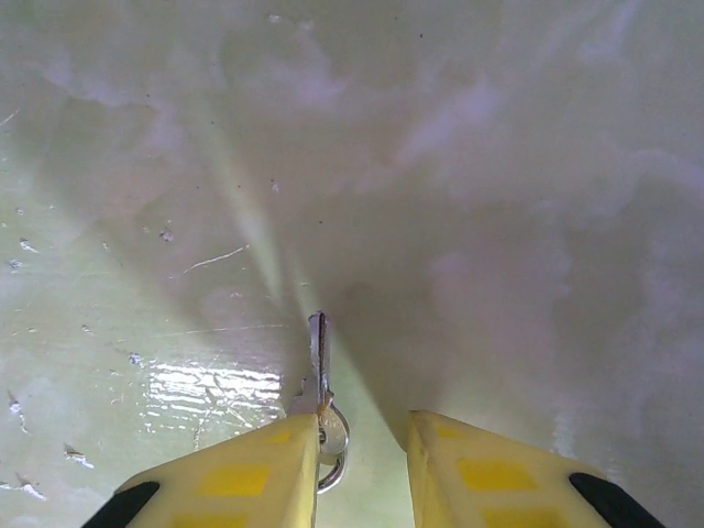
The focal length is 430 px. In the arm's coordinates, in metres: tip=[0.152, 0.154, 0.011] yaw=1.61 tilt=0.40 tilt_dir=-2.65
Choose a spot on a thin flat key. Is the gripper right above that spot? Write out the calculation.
Thin flat key: pixel (319, 359)
Spot straight below the gripper: (364, 428)
Error right in the image ≈ -0.009 m
Error up in the image ≈ 0.015 m
Image right, in the arm's axes = (cos(yaw), sin(yaw)) = (cos(1.61), sin(1.61)) = (-0.039, 0.999)
Image up, in the arm's axes = (-sin(yaw), cos(yaw)) = (-0.999, -0.039)
Move = error right × image right + error up × image up = -0.009 × (-0.039, 0.999) + 0.015 × (-0.999, -0.039) = (-0.015, -0.010) m
New position = tip + move = (0.152, 0.154) + (-0.015, -0.010) = (0.137, 0.144) m
Length of the move = √((-0.015)² + (-0.010)²) = 0.018 m
Lined up (within 0.02 m)? 0.018 < 0.02, so yes
